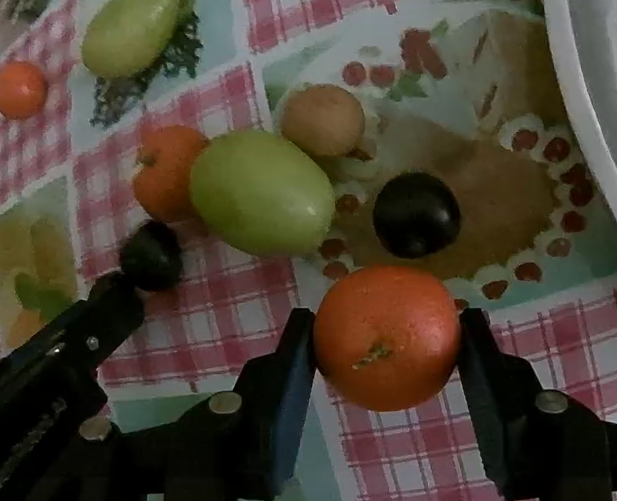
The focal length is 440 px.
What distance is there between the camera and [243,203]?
13.1 centimetres

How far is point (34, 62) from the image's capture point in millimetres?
242

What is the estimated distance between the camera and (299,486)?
0.518 feet

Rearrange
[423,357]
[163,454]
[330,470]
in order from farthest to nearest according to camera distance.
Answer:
1. [330,470]
2. [423,357]
3. [163,454]

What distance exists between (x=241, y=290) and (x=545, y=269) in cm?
11.1

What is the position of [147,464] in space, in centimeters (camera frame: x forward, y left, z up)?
(7.2, 3.2, -4.0)

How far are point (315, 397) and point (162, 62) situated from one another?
0.538ft

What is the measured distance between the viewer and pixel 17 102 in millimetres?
213

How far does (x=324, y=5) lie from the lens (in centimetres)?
15.6

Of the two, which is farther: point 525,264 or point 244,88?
point 244,88

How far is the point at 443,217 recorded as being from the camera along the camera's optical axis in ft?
0.399

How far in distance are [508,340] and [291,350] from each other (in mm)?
76

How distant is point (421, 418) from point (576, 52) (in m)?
0.127

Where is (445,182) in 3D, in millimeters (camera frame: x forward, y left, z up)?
(139, -45, 22)

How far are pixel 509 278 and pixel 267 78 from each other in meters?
0.118

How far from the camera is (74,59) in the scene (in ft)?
0.726

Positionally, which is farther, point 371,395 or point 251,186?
point 251,186

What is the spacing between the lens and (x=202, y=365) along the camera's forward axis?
17.7 cm

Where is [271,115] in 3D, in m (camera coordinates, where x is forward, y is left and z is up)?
(0.164, 0.015, 0.052)

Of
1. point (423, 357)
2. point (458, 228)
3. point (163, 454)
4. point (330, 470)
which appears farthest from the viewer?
point (330, 470)

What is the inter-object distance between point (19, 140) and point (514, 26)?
0.965 feet

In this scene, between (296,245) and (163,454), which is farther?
(296,245)

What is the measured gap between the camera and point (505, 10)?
0.420 feet
